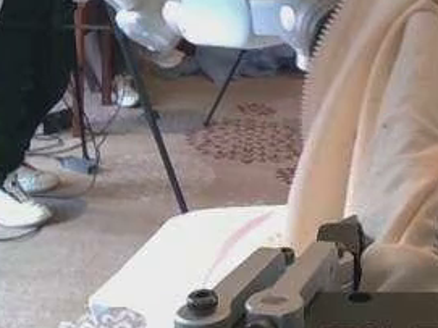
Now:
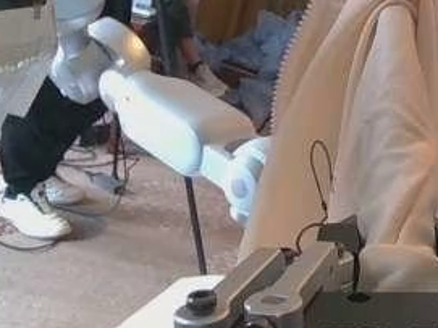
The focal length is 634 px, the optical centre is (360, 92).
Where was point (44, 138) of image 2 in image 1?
[6, 126]
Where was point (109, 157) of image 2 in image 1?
[76, 140]
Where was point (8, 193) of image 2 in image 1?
out of view
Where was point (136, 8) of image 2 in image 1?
out of view
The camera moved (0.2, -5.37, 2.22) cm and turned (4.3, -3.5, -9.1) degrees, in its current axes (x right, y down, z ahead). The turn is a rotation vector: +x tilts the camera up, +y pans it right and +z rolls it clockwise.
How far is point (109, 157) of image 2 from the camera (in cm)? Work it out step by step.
Same point in image 1: (76, 140)
Lens distortion: small
With the camera's turn undone = (76, 140) rotated by (-4.3, 3.5, 9.1) degrees = (112, 144)
Parallax in y = 144 - 157 = -13 px
Pixels from centre = 144 - 92 = 52 px
Depth = (focal length * move down - pixels from centre * move ahead) / parallax = (634 * (-5.37) - 52 * 2.22) / (-13) = (-3404.58 - 115.44) / (-13) = -3520.02 / (-13) = 270.8 cm
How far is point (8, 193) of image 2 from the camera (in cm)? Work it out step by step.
Same point in image 1: out of view, so can't triangulate
Estimated depth ≈ 200.8 cm
